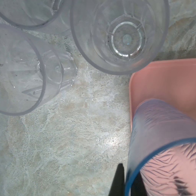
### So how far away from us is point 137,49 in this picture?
182mm

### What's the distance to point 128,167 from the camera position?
81mm

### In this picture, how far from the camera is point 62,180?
286mm

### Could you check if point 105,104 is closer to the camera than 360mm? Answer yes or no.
yes

